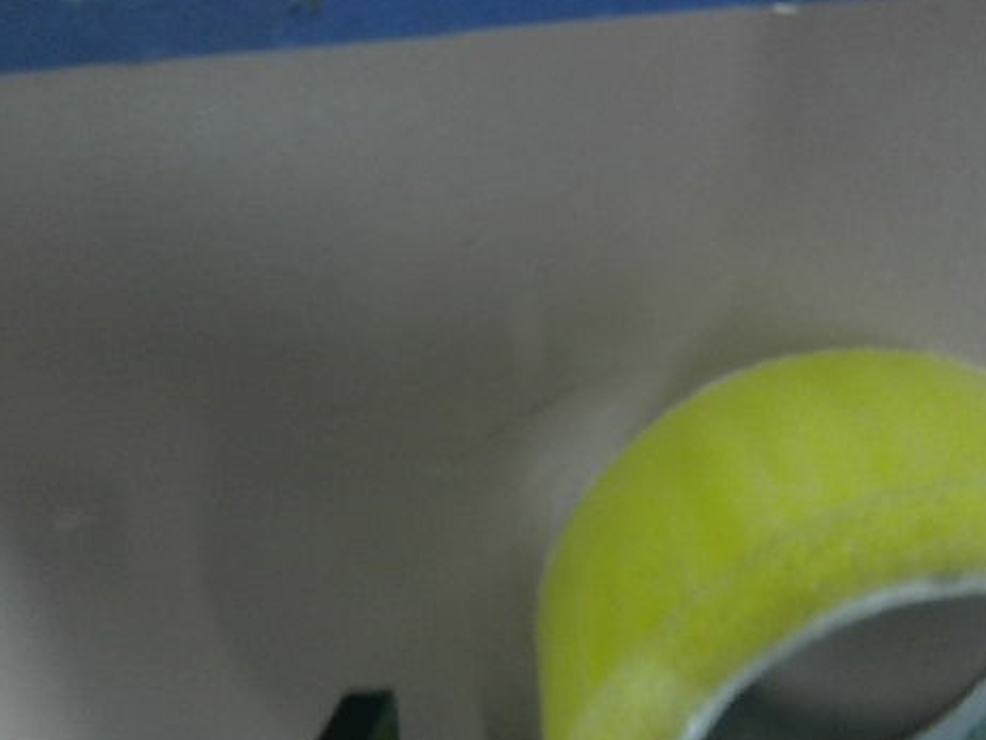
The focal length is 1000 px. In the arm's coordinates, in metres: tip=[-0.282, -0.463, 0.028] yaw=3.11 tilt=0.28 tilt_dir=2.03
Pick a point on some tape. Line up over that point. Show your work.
Tape: pixel (828, 490)
Going straight down, the gripper lands at: (665, 590)
Gap right in the picture ≈ 0.015 m
Gap up in the picture ≈ 0.042 m
Picture right, in the arm's axes = (cos(yaw), sin(yaw)) = (cos(3.11), sin(3.11)) = (-1.000, 0.032)
Picture up, in the arm's axes = (-sin(yaw), cos(yaw)) = (-0.032, -1.000)
Move = gap right · picture right + gap up · picture up = 0.015 · (-1.000, 0.032) + 0.042 · (-0.032, -1.000) = (-0.016, -0.042) m
New position = tip + move = (-0.282, -0.463) + (-0.016, -0.042) = (-0.298, -0.505) m
Distance to move = √((-0.016)² + (-0.042)²) = 0.045 m
Lined up before the move (within 0.02 m)? 0.045 ≥ 0.02, so no
